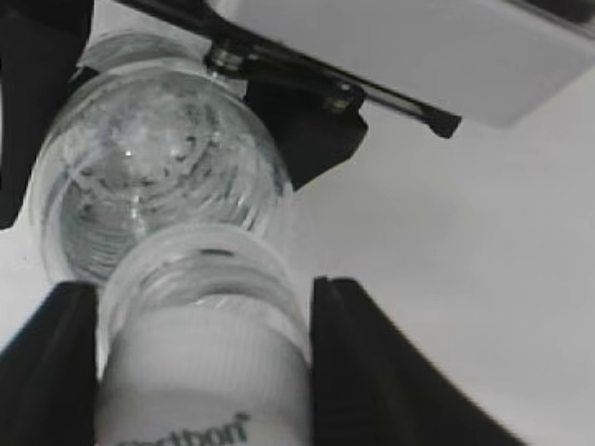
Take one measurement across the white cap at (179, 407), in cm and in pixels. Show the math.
Physical size ~ 2.8 cm
Edge pixels: (98, 407), (309, 407)
Size in pixels = 309 - 98 = 211 px
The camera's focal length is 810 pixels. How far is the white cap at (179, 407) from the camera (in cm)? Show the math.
Distance from the camera = focal length * physical size / size in pixels = 810 * 2.8 / 211 = 10.7 cm
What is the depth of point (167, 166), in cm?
16.9
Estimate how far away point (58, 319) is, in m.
0.103
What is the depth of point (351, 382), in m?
0.096
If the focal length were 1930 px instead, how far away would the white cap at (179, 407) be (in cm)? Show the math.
Distance from the camera = focal length * physical size / size in pixels = 1930 * 2.8 / 211 = 25.6 cm
